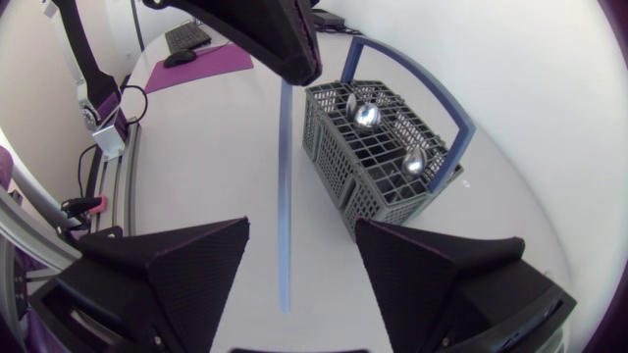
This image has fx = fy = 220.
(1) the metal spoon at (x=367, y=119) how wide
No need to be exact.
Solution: 3 cm
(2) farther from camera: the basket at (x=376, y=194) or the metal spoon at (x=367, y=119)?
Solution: the metal spoon
